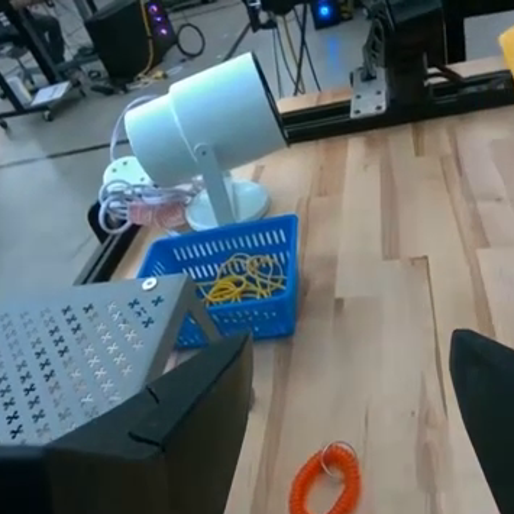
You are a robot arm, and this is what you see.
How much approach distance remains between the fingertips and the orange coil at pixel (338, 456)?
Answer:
15.3cm
